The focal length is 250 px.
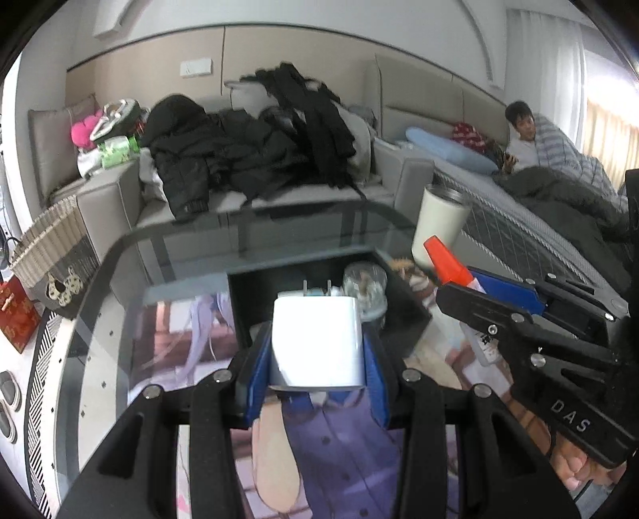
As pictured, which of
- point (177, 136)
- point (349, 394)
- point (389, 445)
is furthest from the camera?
point (177, 136)

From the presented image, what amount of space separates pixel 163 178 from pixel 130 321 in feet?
2.18

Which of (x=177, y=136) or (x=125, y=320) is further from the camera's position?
(x=177, y=136)

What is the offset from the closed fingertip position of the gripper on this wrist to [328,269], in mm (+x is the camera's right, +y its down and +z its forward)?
(13, -30, 157)

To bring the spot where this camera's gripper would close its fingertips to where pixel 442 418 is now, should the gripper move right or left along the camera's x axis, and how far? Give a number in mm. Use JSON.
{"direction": "right", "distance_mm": 36}

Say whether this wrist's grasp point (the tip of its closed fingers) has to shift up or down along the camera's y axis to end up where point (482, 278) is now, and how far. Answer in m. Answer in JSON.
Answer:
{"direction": "up", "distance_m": 0.027}

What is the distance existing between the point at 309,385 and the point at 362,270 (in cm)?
17.3

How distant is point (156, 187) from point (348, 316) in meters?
0.92

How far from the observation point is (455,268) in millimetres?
123

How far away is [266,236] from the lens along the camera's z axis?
1.504 ft

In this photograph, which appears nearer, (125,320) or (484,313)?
(484,313)

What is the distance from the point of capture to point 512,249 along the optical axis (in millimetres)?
737

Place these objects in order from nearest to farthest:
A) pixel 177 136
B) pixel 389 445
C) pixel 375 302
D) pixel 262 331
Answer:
pixel 262 331
pixel 389 445
pixel 375 302
pixel 177 136

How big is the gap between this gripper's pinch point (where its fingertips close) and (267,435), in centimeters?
13.6

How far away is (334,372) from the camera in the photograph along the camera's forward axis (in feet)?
0.31

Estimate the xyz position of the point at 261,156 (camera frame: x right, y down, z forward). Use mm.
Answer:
(-198, -384, 792)

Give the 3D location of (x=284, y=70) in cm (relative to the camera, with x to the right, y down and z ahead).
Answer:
(-14.8, -85.6, 81.9)

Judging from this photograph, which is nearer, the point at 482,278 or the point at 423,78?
the point at 482,278

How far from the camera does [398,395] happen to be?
71mm

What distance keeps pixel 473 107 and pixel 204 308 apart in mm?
2342

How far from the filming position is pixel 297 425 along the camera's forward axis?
0.625 ft

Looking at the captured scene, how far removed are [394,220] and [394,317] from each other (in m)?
0.34

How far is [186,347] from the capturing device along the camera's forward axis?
244mm

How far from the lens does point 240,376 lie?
0.251 feet

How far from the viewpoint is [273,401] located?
0.21 m

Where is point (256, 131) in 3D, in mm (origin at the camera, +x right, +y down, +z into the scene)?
(-232, -501, 803)

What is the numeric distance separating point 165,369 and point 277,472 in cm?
16.1
